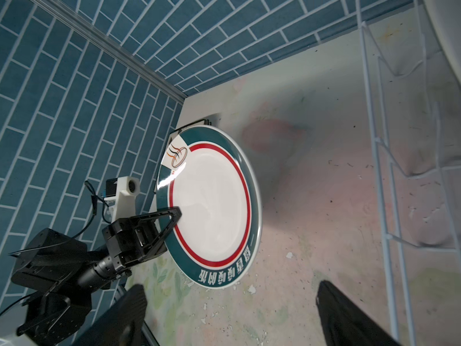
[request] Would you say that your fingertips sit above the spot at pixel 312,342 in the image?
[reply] Yes.
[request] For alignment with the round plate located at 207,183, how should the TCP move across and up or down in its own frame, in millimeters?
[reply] Move 29 millimeters left and 42 millimeters down.
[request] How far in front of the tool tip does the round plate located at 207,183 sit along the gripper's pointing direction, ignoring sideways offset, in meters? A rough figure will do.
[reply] The round plate located at 207,183: 0.18 meters.
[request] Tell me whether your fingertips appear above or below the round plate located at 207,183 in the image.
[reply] The fingertips appear below the round plate located at 207,183 in the image.
